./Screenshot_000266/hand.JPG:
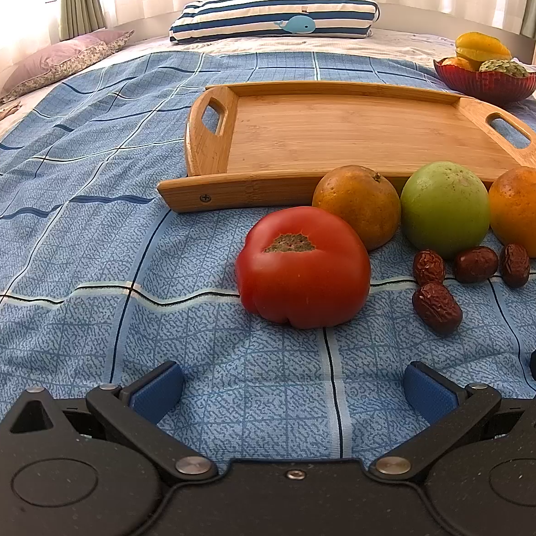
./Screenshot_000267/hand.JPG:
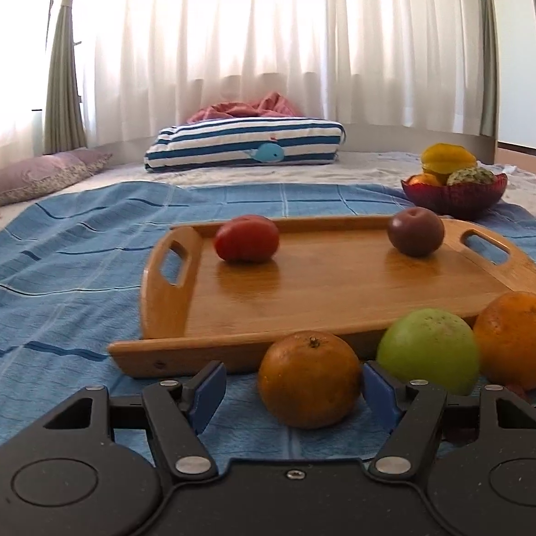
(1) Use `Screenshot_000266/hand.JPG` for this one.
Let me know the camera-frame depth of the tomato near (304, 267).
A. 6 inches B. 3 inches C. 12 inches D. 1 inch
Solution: A. 6 inches
